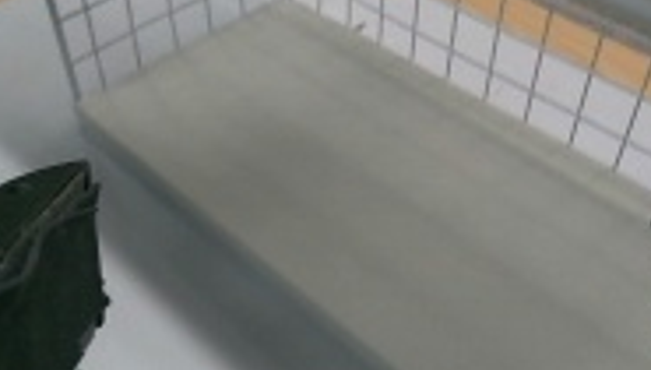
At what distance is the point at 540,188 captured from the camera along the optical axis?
35.3 centimetres

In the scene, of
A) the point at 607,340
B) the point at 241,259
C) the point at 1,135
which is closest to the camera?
the point at 607,340

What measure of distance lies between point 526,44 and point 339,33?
4.40 inches

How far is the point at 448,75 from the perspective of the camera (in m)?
0.431

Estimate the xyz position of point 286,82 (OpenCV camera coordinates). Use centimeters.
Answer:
(-2.1, -5.5, 41.2)

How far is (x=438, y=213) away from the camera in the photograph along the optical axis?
1.126ft

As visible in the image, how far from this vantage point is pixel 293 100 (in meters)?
0.400

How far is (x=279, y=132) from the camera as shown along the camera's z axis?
38.2 centimetres

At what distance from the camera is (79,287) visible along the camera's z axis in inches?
3.48

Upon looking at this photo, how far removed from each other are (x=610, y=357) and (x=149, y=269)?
7.64 inches

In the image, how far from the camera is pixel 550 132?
1.294 feet

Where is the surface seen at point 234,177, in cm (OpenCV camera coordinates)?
(-4.3, -0.4, 35.9)

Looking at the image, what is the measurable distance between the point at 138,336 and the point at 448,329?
0.414ft

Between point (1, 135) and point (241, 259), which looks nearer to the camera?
point (241, 259)

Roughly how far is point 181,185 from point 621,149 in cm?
20.4

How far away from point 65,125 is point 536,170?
24.6 centimetres

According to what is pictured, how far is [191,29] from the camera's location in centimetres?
46.6

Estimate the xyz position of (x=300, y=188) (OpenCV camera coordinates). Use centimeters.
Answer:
(-1.1, 0.1, 35.4)

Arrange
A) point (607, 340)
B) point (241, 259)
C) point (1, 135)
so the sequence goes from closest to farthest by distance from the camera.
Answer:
1. point (607, 340)
2. point (241, 259)
3. point (1, 135)

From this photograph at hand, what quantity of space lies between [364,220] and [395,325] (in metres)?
0.056

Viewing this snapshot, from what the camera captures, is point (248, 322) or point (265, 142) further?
point (265, 142)

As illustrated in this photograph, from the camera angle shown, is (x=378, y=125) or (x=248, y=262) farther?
(x=378, y=125)

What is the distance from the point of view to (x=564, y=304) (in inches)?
12.15
